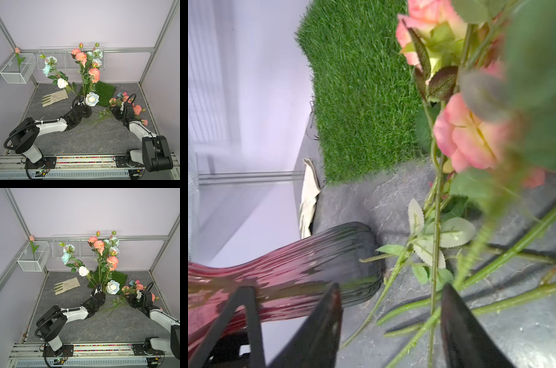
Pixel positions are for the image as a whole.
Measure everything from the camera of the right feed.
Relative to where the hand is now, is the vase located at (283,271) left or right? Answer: left
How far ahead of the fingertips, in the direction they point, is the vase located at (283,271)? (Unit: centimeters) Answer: 11 centimeters
